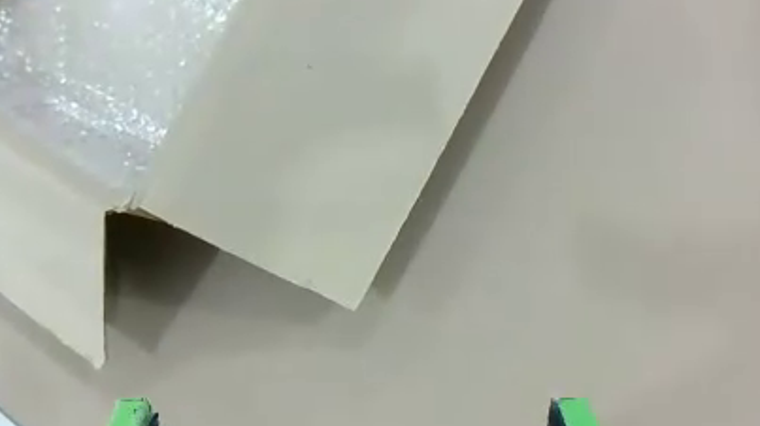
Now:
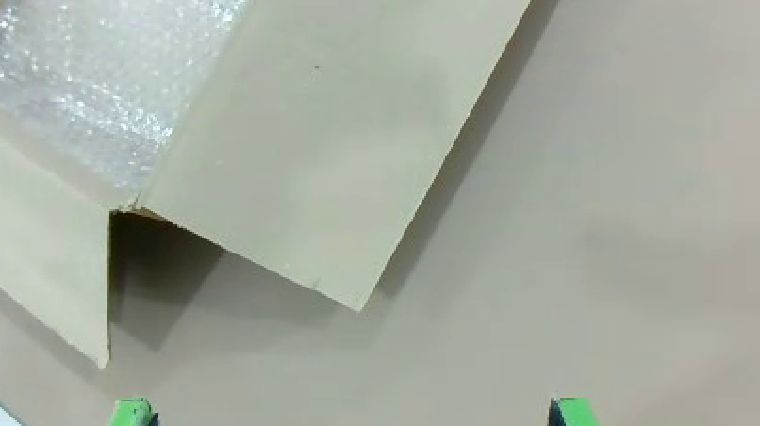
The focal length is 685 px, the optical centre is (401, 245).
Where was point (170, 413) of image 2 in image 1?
[168, 413]
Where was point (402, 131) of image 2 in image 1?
[395, 130]
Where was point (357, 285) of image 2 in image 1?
[351, 284]
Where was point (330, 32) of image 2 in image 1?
[324, 33]
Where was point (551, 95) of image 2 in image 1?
[543, 94]
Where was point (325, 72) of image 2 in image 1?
[318, 72]
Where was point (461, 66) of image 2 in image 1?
[453, 66]
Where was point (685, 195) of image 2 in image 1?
[677, 192]
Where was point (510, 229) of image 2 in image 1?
[503, 227]
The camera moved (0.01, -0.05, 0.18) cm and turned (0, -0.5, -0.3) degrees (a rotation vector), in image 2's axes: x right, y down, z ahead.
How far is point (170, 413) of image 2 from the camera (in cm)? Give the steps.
Match in image 1: (168, 413)
Lens distortion: too large to triangulate
Estimated depth ≈ 40.6 cm
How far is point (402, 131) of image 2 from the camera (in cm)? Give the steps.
Match in image 1: (395, 130)
Lens distortion: small
Without the rotation = (395, 130) rotated by (0, 0.5, 0.3) degrees = (402, 130)
Parallax in y = 130 - 131 = -1 px, too small to triangulate
Estimated depth ≈ 34.8 cm
